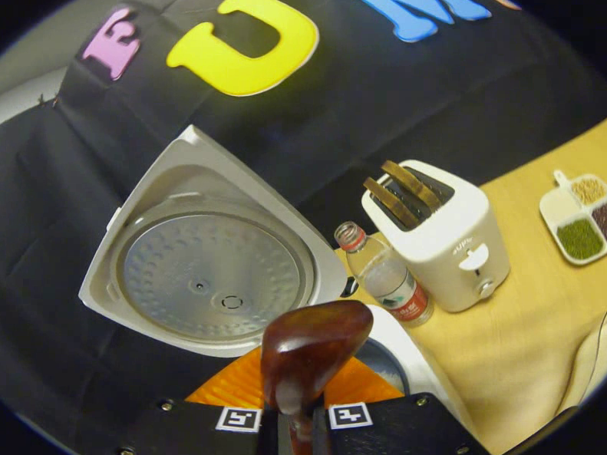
The camera is separated from pixel [204, 276] by 19.9 cm.
Pixel [232, 64] lies at roughly 42.3 cm from the camera.
Checking pixel [374, 152] against pixel [249, 228], the farther from the camera turns out to be pixel [374, 152].
